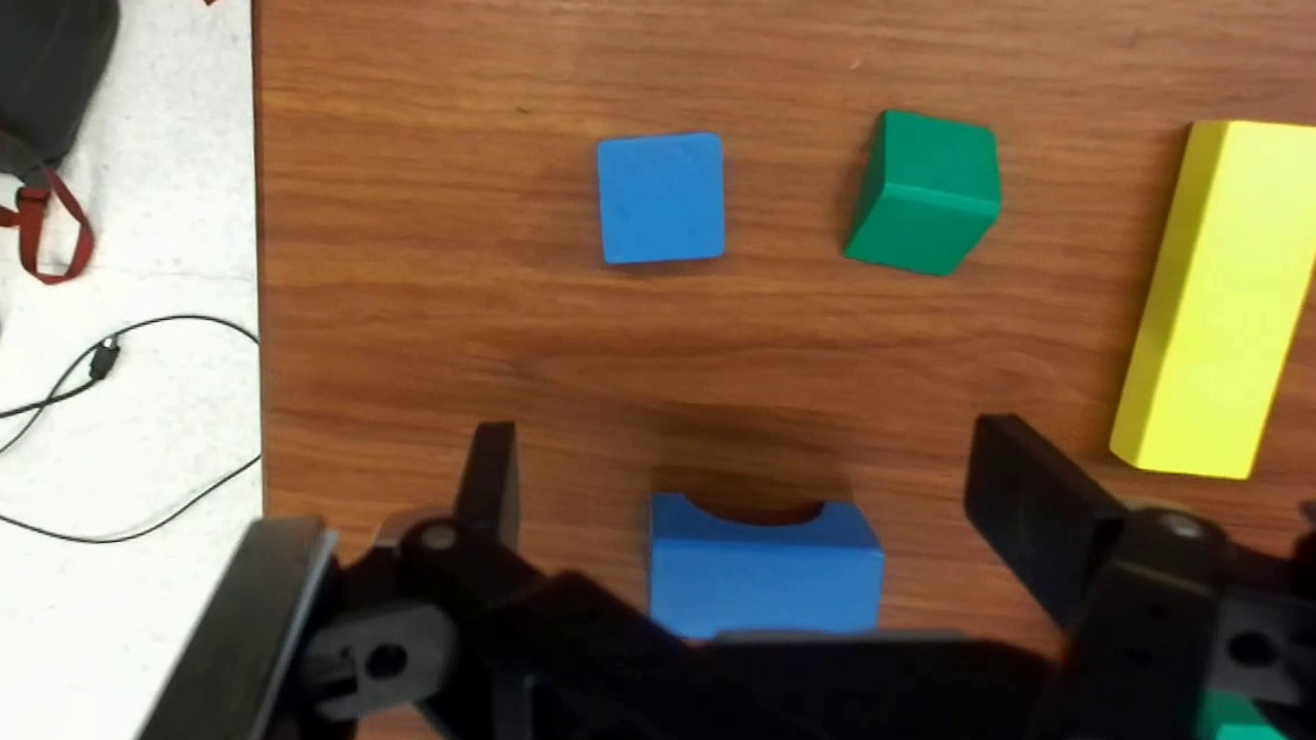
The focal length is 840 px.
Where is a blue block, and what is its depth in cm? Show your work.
Position in the image: (664, 214)
Endpoints: (600, 202), (723, 194)
Size in pixels = √((723 - 600)² + (202 - 194)²) = 123 px
True size ≈ 2.9 cm
Depth = focal length · true size / size in pixels = 840 · 2.9 / 123 = 19.8 cm
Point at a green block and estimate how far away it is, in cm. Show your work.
Position in the image: (927, 211)
Endpoints: (911, 270), (950, 121)
Size in pixels = √((950 - 911)² + (270 - 121)²) = 154 px
True size ≈ 3.9 cm
Depth = focal length · true size / size in pixels = 840 · 3.9 / 154 = 21.3 cm
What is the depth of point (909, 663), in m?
0.09
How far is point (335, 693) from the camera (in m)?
0.11
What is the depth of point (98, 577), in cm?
117.7
